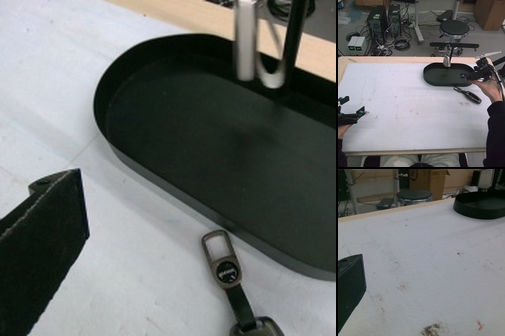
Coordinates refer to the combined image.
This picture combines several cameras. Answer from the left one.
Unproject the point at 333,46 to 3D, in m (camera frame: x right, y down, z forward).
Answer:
(0.194, -0.142, 0.337)

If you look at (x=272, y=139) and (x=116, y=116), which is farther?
(x=116, y=116)

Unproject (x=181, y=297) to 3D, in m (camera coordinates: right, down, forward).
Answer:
(0.010, 0.092, 0.216)

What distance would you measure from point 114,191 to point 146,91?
0.112 m

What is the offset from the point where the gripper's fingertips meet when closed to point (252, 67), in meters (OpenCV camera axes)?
(0.041, -0.078, 0.101)

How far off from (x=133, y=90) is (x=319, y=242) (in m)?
0.225

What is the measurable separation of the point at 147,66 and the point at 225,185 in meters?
0.162

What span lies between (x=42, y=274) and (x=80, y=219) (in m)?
0.021

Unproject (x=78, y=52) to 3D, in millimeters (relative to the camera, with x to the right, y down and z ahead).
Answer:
(-102, -135, 364)

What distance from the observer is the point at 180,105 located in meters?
0.299

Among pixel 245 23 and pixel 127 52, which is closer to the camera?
pixel 245 23

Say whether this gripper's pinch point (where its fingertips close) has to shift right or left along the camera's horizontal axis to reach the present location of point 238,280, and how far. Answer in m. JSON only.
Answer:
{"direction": "right", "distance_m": 0.029}

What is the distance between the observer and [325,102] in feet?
0.878

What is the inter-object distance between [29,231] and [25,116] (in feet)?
0.939

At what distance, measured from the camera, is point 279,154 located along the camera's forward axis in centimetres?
25.6

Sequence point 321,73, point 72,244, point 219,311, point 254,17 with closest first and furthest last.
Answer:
point 72,244 < point 254,17 < point 219,311 < point 321,73

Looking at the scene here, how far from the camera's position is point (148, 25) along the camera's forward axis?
373mm

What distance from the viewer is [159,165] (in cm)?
27.0

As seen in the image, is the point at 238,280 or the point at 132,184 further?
the point at 132,184

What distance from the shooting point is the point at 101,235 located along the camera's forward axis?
0.249 meters

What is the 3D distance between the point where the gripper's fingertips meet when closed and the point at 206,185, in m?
0.143

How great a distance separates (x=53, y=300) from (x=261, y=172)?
18.7cm

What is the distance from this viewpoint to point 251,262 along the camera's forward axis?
0.220m

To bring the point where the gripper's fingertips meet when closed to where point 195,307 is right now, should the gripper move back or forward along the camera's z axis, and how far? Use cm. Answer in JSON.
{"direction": "forward", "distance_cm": 10.1}

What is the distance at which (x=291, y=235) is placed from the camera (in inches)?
8.72

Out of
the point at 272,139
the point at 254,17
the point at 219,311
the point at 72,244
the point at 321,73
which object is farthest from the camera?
the point at 321,73

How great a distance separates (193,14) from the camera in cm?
39.4
